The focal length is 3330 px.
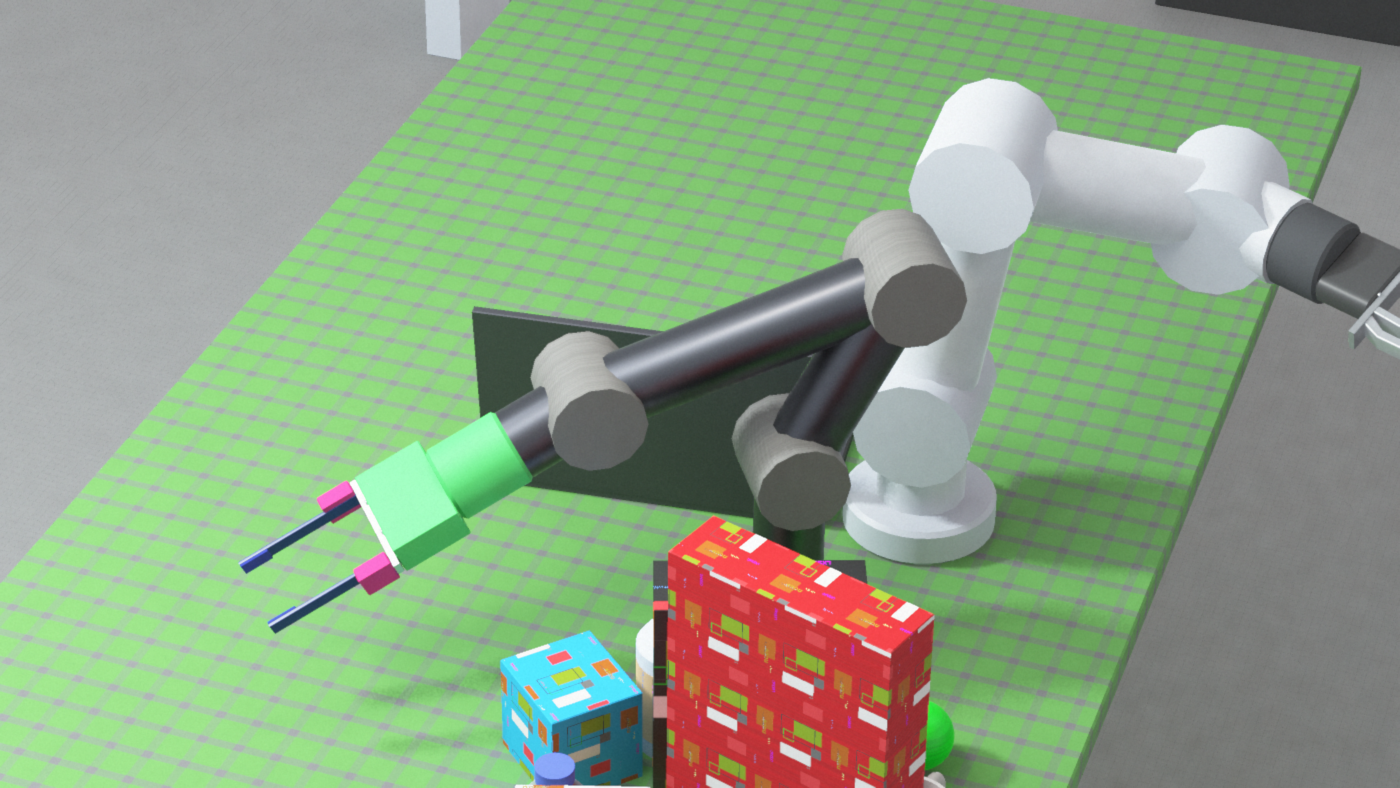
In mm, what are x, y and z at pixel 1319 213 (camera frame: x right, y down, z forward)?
(517, -151, 2775)

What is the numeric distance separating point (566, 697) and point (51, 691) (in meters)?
0.452

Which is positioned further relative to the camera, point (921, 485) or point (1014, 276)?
point (1014, 276)

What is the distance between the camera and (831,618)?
233.3 centimetres

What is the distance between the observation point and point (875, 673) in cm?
232.1

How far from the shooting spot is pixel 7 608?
2842 millimetres

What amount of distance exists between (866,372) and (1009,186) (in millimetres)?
191

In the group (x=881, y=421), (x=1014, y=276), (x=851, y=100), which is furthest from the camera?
(x=851, y=100)

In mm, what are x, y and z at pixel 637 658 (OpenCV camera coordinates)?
(-50, 211, 2654)

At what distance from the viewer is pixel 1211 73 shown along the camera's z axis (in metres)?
3.647

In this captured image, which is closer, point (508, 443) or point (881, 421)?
point (508, 443)

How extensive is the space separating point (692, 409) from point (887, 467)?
0.177 m

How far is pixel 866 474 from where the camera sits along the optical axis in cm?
295.8

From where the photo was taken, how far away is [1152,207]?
9.085 ft

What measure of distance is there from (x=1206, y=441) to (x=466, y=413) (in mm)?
684

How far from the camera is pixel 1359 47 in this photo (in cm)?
547.0

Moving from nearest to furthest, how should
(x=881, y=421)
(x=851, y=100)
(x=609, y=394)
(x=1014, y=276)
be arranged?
(x=609, y=394) < (x=881, y=421) < (x=1014, y=276) < (x=851, y=100)

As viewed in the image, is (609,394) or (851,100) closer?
(609,394)

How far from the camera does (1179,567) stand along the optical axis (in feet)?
14.103

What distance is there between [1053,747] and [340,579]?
636mm

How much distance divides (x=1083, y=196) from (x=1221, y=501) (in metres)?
1.747

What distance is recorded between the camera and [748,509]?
2952 mm

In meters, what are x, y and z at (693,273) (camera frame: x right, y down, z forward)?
(-0.006, -0.119, 3.296)
